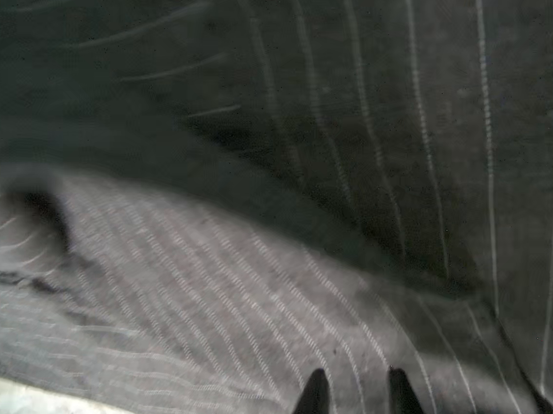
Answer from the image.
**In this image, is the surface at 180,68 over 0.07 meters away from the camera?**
yes

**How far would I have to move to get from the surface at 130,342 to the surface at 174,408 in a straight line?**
roughly 0.051 meters

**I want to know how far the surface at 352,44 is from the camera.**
roughly 0.065 meters

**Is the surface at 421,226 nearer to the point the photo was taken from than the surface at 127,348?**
yes

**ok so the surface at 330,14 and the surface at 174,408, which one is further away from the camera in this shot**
the surface at 174,408

